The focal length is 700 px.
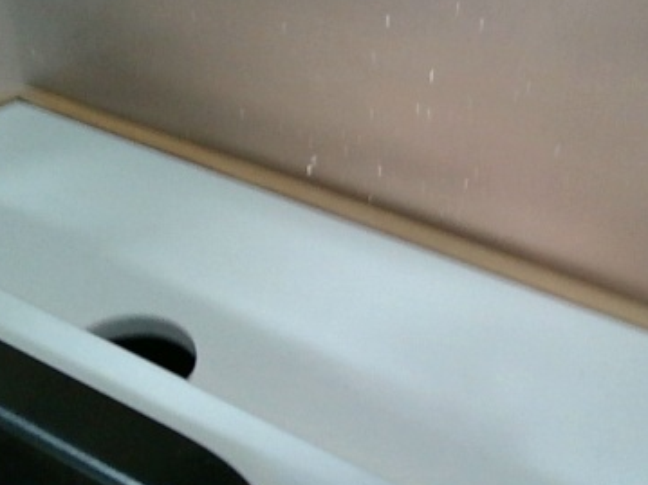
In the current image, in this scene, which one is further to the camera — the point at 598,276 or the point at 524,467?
the point at 598,276

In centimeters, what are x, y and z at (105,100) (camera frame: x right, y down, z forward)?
(-9.3, -6.1, 31.8)

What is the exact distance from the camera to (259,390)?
0.648 feet

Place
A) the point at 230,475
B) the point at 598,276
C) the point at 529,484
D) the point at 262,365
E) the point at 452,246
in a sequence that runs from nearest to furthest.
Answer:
the point at 230,475 < the point at 529,484 < the point at 262,365 < the point at 598,276 < the point at 452,246

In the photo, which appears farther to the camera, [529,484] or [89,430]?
[529,484]

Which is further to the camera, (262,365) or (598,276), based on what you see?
(598,276)

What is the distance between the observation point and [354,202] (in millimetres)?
267

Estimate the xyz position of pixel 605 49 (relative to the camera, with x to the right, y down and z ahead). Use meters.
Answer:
(0.079, -0.054, 0.190)

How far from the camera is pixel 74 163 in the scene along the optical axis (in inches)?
11.47

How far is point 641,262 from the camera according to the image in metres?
0.21

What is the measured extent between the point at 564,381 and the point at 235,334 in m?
0.10

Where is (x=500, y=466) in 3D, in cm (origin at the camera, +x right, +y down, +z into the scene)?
(4.6, 5.8, 17.5)

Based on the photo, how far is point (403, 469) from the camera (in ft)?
0.58

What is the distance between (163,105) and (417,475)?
0.629 feet

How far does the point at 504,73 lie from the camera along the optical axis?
0.21 meters

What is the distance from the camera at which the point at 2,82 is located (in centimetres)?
35.1

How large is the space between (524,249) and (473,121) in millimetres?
48

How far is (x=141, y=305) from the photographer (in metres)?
0.22

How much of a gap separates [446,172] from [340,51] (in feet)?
0.18

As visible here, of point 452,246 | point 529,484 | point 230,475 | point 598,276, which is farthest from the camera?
point 452,246

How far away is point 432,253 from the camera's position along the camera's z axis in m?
0.25

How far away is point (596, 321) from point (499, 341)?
0.04m

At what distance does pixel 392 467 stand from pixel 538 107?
0.12 meters
